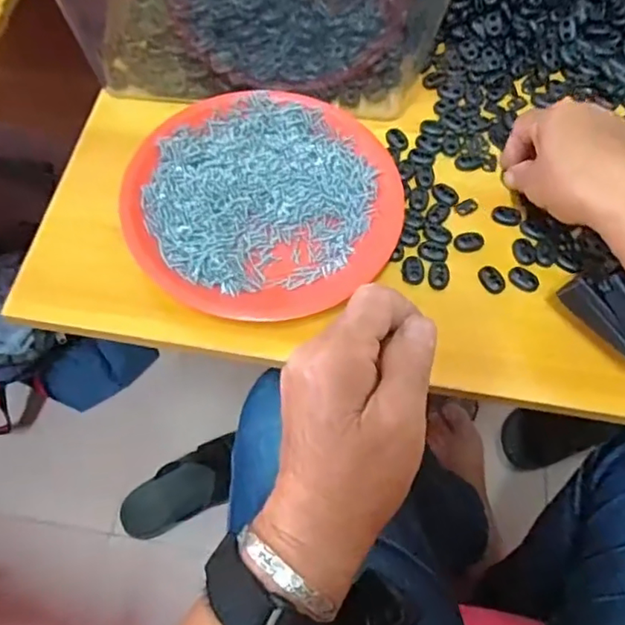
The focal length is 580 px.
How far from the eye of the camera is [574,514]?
506mm

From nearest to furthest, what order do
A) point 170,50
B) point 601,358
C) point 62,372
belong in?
point 601,358
point 170,50
point 62,372

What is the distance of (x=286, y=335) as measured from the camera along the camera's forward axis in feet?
1.270

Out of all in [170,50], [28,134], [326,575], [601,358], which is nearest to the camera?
[326,575]

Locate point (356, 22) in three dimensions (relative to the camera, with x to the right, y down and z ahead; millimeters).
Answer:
(38, -248, 496)

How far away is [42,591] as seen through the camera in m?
0.770

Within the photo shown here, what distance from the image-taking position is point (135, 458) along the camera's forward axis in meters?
0.836

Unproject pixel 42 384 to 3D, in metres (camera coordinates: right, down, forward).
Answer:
(-0.394, 0.104, 0.844)

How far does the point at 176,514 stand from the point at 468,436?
1.339 feet

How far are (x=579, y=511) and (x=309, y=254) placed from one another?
1.070 feet

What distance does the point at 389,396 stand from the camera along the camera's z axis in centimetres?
24.3

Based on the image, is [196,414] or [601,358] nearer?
[601,358]

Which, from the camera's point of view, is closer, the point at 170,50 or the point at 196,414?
the point at 170,50

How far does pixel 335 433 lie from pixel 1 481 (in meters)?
0.747

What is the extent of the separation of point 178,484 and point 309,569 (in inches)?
23.22

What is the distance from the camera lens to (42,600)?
767mm

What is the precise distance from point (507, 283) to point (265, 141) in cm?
20.7

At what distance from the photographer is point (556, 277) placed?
41.7 centimetres

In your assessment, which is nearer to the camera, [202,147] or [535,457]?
[202,147]

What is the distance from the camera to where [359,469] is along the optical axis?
9.45 inches

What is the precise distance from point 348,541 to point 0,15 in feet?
1.782

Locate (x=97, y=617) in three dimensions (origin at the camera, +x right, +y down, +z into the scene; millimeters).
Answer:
(-285, 406, 771)

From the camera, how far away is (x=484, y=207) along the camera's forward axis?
1.455 ft
